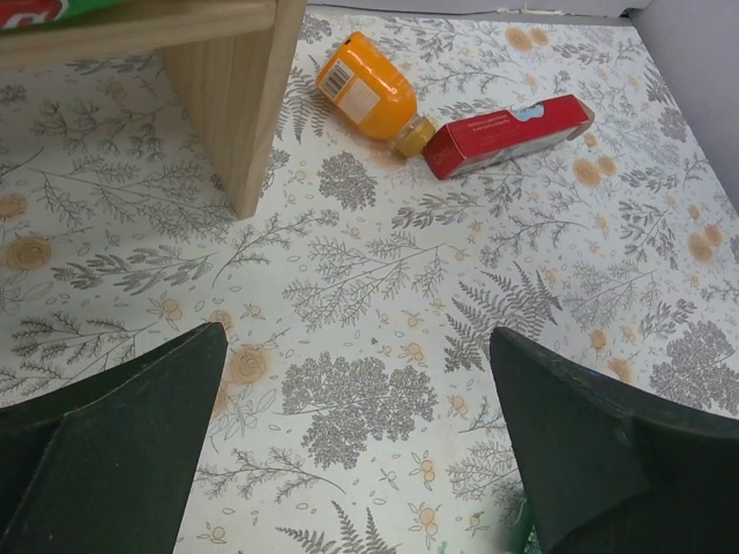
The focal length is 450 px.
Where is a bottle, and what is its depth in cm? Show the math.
Location: (360, 81)
Endpoints: (334, 55), (424, 145)
Size in the image = √((424 − 334)² + (145 − 55)²) = 127 px
Physical size ≈ 11.5 cm
Depth = focal length × physical size ÷ size in the image = 450 × 11.5 ÷ 127 = 40.7 cm
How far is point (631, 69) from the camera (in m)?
0.651
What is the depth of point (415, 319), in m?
0.405
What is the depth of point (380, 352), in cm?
38.4
